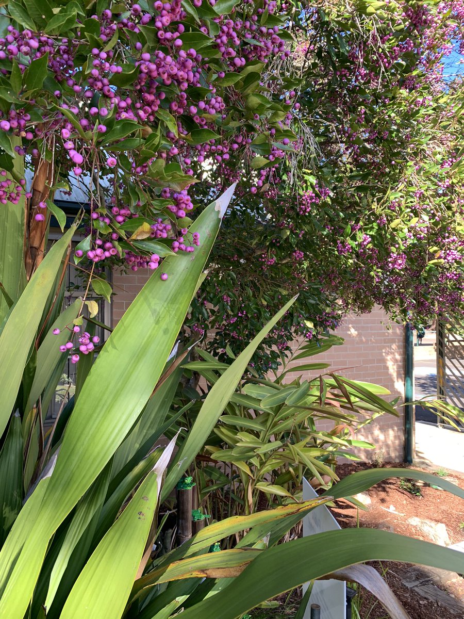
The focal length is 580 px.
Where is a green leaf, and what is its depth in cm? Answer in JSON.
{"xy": [215, 406], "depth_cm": 126.3}
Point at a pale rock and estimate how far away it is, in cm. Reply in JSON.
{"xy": [432, 530], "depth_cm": 423.0}
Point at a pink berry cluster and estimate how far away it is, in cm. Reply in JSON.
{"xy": [81, 342], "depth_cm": 110.5}
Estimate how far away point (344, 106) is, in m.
2.509
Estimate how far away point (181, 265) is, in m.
1.121
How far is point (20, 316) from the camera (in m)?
1.024
